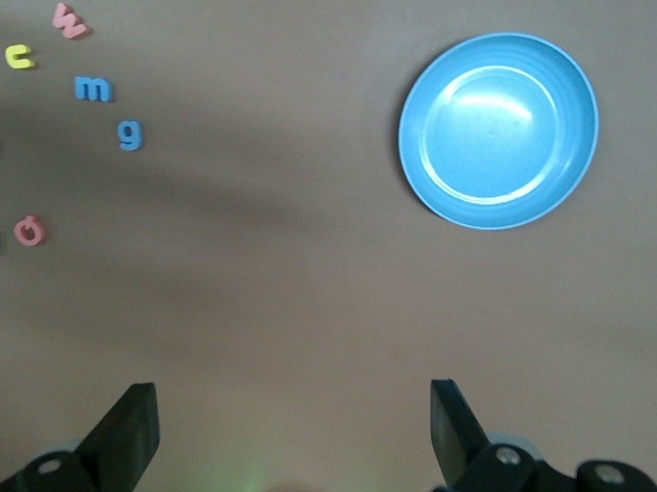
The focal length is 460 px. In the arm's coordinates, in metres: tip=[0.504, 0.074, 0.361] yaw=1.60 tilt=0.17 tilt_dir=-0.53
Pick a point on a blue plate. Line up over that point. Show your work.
Blue plate: pixel (499, 121)
Spot straight below the gripper: (342, 187)
Error right in the picture: about 0.164 m
Error up in the picture: about 0.072 m
Picture right, in the arm's axes = (cos(yaw), sin(yaw)) = (cos(1.60), sin(1.60)) = (-0.029, 1.000)
Picture up, in the arm's axes = (-sin(yaw), cos(yaw)) = (-1.000, -0.029)
Move = error right * picture right + error up * picture up = 0.164 * (-0.029, 1.000) + 0.072 * (-1.000, -0.029) = (-0.077, 0.162) m
Target = tip + move = (0.504, 0.074) + (-0.077, 0.162) = (0.427, 0.236) m
Distance to move = sqrt((-0.077)^2 + 0.162^2) = 0.179 m
Lined up before the move (within 0.02 m)? 0.179 >= 0.02, so no
